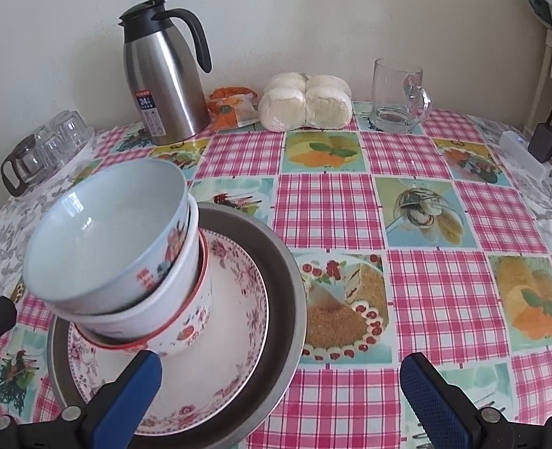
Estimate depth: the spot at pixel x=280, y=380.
15.6 centimetres
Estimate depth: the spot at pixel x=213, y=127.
46.8 centimetres
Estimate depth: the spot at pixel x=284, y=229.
31.8 centimetres
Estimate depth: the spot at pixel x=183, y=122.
48.0 centimetres
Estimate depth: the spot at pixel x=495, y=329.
20.5 centimetres
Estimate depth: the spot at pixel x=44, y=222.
14.8 centimetres
